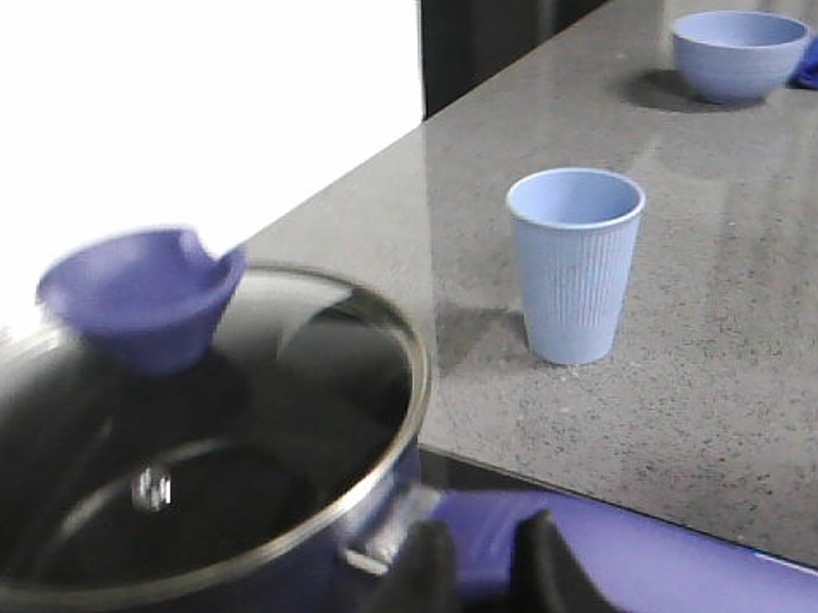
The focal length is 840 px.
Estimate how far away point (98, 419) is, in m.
0.289
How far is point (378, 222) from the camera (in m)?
0.726
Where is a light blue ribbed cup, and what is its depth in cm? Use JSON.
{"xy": [583, 289], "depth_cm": 51.0}
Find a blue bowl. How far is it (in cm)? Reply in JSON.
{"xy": [732, 54], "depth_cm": 89.0}
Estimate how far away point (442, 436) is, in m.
0.497
